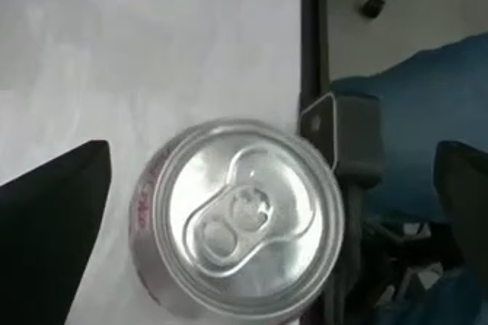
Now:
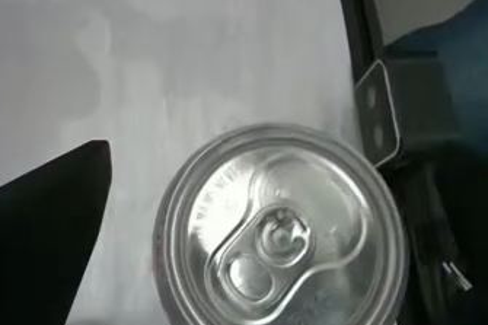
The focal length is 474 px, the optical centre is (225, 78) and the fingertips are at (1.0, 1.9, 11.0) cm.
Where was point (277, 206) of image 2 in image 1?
[249, 186]
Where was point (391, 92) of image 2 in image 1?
[336, 121]
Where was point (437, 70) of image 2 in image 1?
[376, 112]
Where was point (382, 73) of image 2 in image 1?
[331, 104]
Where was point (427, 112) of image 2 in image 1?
[363, 144]
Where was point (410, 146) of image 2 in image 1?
[342, 169]
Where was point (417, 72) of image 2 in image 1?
[360, 109]
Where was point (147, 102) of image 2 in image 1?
[90, 92]
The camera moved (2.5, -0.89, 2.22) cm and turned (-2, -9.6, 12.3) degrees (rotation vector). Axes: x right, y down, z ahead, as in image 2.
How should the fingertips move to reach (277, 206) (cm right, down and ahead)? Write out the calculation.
In image 1: (249, 186)
Lens distortion: small
With the camera's turn undone = (249, 186) rotated by (2, 9.6, -12.3) degrees = (350, 155)
Disparity in x = 350 - 277 = 73 px
Pixels from centre = 350 - 225 = 125 px
Depth = (focal length * move right - pixels from centre * move ahead) / disparity = (474 * 2.5 - 125 * 2.22) / 73 = (1185 - 277.5) / 73 = 907.5 / 73 = 12.4 cm
Right of the camera = (x - centre x) * depth / focal length = (277 - 225) * 12.4 / 474 = 1.4 cm
Down from the camera = (y - centre y) * depth / focal length = (206 - 78) * 12.4 / 474 = 3.3 cm
Offset = (right, down, depth) - fingertips = (1.4, 3.3, 12.4) - (1.0, 1.9, 11.0) = (0.4, 1.4, 1.4) cm
Would the fingertips close on that exact spot? no
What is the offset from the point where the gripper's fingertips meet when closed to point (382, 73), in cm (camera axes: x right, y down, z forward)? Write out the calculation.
In image 1: (331, 104)
Lens distortion: small
With the camera's turn undone = (331, 104) rotated by (2, 9.6, -12.3) degrees = (419, 55)
Disparity in x = 419 - 382 = 37 px
Pixels from centre = 419 - 225 = 194 px
Depth = (focal length * move right - pixels from centre * move ahead) / disparity = (474 * 2.5 - 194 * 2.22) / 37 = (1185 - 430.68) / 37 = 754.32 / 37 = 20.4 cm
Right of the camera = (x - centre x) * depth / focal length = (382 - 225) * 20.4 / 474 = 6.8 cm
Down from the camera = (y - centre y) * depth / focal length = (73 - 78) * 20.4 / 474 = -0.2 cm
Offset = (right, down, depth) - fingertips = (6.8, -0.2, 20.4) - (1.0, 1.9, 11.0) = (5.8, -2.1, 9.4) cm
Would the fingertips close on that exact spot? no
